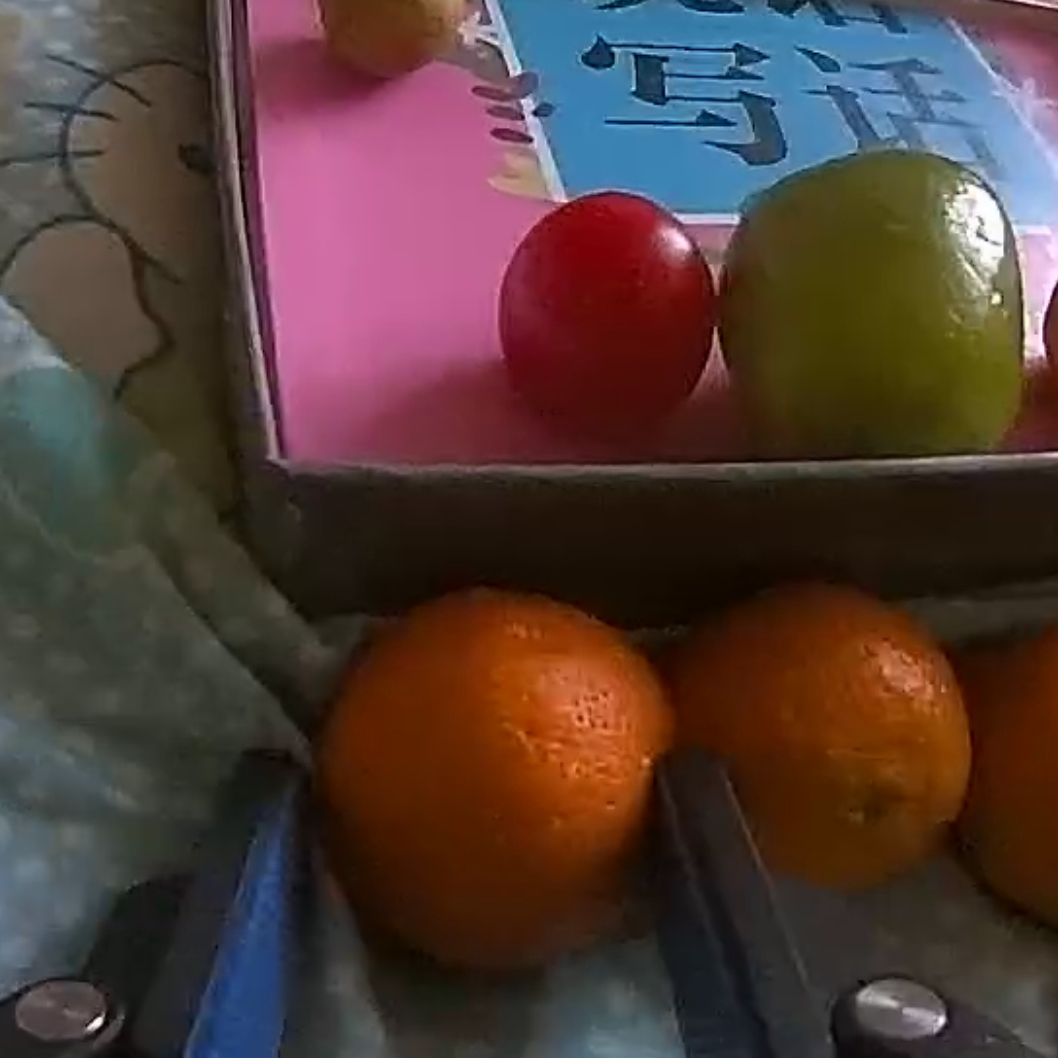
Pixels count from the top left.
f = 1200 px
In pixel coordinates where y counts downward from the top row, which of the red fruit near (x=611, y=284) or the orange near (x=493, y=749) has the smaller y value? the red fruit
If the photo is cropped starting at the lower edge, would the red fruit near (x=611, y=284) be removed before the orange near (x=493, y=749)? no
